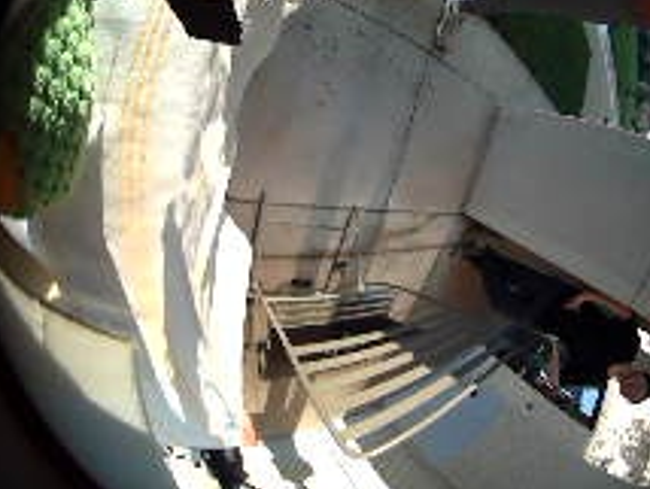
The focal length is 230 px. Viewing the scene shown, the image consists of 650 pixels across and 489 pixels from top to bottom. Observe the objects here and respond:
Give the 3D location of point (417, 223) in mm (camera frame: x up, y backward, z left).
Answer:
(106, -1265, -531)

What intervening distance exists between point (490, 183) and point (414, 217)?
595 millimetres

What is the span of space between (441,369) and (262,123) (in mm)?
860

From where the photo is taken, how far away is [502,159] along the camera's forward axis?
108.1 cm

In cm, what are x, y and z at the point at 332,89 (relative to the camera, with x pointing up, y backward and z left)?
(56.3, -72.8, -0.1)

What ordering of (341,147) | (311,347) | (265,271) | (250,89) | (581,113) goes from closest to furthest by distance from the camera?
(311,347)
(250,89)
(341,147)
(265,271)
(581,113)

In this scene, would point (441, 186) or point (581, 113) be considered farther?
point (581, 113)

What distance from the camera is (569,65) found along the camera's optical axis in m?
0.883

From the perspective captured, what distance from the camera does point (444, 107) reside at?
0.908 m

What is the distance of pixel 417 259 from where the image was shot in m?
1.441

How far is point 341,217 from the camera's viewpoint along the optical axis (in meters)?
1.060

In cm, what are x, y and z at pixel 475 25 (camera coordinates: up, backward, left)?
(114.8, -66.2, -76.1)

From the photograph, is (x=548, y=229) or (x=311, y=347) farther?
(x=548, y=229)

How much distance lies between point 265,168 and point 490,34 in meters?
1.468

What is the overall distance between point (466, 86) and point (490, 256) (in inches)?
48.63

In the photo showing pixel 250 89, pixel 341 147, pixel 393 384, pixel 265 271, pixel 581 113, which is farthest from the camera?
pixel 581 113

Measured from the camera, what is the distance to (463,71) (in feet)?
2.670

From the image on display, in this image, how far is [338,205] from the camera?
3.349ft

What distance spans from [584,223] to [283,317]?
1.410 meters

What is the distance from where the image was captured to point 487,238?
144.8 cm

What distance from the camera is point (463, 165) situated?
1165 millimetres

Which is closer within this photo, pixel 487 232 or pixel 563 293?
pixel 563 293

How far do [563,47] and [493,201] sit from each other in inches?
71.42
